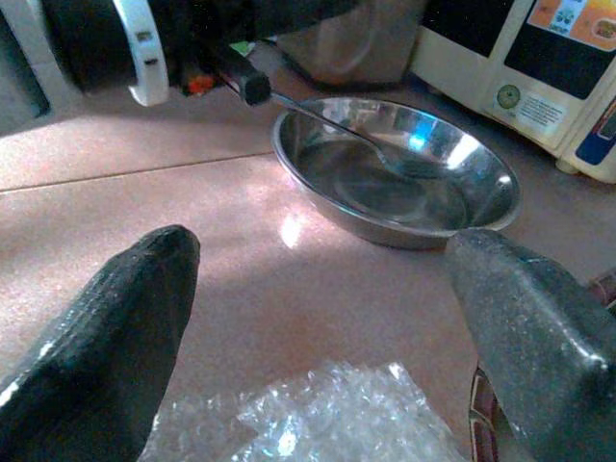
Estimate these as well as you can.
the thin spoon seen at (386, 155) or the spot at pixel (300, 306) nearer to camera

The spot at pixel (300, 306).

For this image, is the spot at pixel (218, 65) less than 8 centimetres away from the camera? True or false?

False.

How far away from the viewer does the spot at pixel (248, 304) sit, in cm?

Around 18.7 centimetres.

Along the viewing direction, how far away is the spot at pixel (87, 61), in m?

Around 0.137 metres.

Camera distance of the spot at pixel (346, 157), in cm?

Around 28.8 centimetres.

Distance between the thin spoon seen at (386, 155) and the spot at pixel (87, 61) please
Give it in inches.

Around 8.4 inches.

